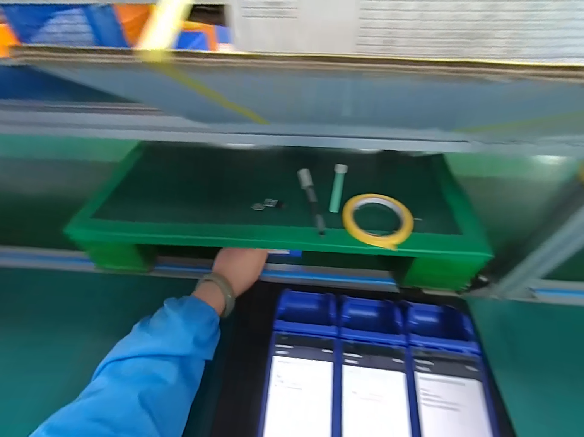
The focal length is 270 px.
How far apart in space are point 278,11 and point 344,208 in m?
0.259

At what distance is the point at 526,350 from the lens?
2.820 feet

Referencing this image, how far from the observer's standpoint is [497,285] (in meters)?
0.394

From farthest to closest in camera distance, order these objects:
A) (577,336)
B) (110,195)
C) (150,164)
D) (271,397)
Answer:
(577,336), (150,164), (110,195), (271,397)

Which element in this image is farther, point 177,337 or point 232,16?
point 177,337

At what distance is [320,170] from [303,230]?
0.439 feet

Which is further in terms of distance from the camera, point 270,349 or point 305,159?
point 305,159

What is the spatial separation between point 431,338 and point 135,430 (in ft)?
1.068

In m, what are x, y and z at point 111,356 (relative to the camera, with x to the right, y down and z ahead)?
(-0.197, 0.151, 0.292)

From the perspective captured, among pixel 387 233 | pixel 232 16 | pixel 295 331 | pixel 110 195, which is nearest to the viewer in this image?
pixel 232 16

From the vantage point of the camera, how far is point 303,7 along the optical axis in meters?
0.200

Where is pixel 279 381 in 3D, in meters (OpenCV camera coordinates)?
(-0.014, 0.188, 0.309)

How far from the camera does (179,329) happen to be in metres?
0.308

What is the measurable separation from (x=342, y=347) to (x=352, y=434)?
0.083 meters

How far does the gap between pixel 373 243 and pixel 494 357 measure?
941 millimetres

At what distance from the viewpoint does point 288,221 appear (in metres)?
0.400

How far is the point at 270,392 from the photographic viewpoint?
0.991 ft

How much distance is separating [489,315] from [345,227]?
0.924 meters

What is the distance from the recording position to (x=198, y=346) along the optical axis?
12.61 inches

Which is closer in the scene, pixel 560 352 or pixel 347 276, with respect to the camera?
pixel 347 276

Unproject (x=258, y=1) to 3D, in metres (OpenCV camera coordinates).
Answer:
(-0.025, -0.163, 0.200)

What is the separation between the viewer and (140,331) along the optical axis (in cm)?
31.4

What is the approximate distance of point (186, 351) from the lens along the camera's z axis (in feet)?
1.000
